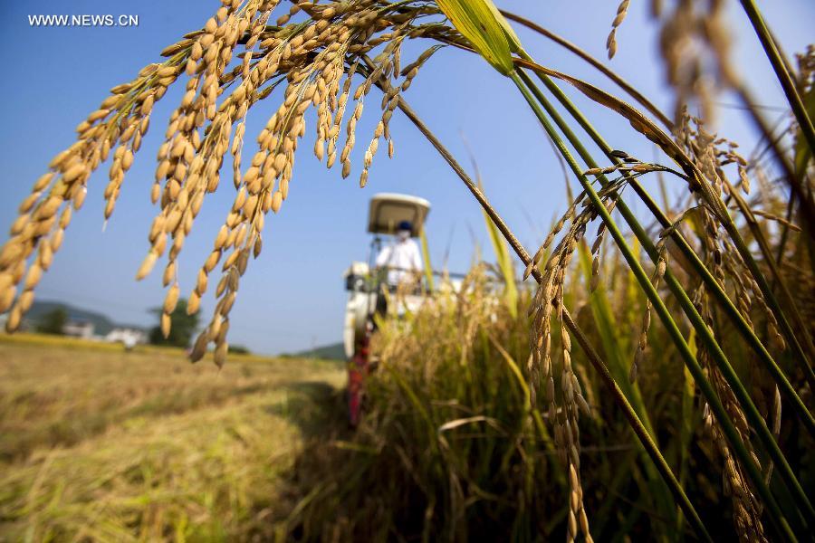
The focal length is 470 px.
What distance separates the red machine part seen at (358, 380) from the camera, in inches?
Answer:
180.1
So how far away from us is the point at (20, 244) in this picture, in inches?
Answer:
56.6
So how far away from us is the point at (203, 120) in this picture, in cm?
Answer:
150.5
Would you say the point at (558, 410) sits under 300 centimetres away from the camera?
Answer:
Yes
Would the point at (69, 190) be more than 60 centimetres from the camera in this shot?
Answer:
Yes
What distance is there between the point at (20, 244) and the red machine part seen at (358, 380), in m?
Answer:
3.411
